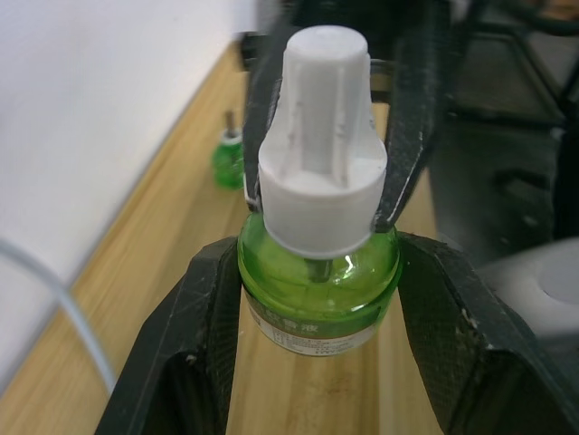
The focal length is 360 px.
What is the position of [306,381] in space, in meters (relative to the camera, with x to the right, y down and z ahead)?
(0.013, 0.108, 0.233)

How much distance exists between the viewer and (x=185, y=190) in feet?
1.150

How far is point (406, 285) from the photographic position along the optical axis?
84 millimetres

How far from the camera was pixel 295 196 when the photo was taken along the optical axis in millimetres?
61

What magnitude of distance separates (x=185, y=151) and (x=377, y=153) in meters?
0.356

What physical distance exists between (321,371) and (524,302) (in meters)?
0.192

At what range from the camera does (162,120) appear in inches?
15.67

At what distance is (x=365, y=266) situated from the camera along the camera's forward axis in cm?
7.6

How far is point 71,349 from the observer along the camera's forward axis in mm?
245

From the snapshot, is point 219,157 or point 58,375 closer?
point 58,375

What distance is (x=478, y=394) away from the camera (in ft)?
0.198

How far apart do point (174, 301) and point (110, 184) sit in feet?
0.959

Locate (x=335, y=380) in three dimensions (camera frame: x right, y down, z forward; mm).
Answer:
(32, 108, 233)

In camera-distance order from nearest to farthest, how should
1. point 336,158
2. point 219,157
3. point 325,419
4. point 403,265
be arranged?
point 336,158 → point 403,265 → point 325,419 → point 219,157

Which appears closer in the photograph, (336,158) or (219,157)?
(336,158)

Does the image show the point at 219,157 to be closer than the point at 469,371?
No

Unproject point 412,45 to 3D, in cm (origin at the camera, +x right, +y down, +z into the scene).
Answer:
(3.2, -4.2, 8.9)

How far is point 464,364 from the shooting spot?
0.061m

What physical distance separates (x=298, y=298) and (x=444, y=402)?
0.034 meters

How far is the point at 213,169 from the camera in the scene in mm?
344

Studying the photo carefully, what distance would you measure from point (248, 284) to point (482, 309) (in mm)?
48

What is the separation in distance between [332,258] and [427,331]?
26mm

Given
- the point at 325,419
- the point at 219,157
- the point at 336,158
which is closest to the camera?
the point at 336,158
